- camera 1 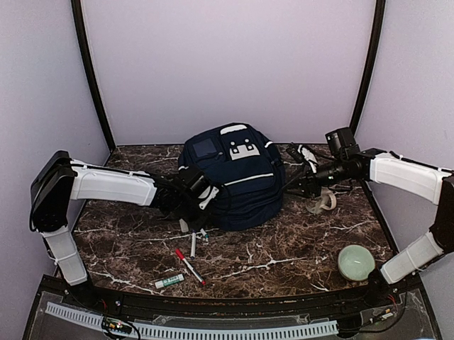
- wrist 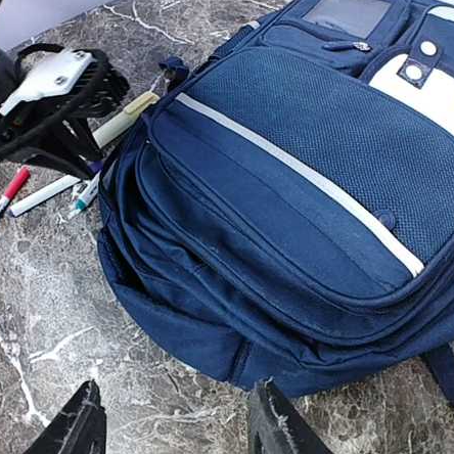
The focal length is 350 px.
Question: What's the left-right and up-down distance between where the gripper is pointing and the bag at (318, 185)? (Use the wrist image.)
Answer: Shift 8.8 centimeters to the right and 2.1 centimeters up.

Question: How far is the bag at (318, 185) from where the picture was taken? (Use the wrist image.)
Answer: Looks like 20.6 centimeters.

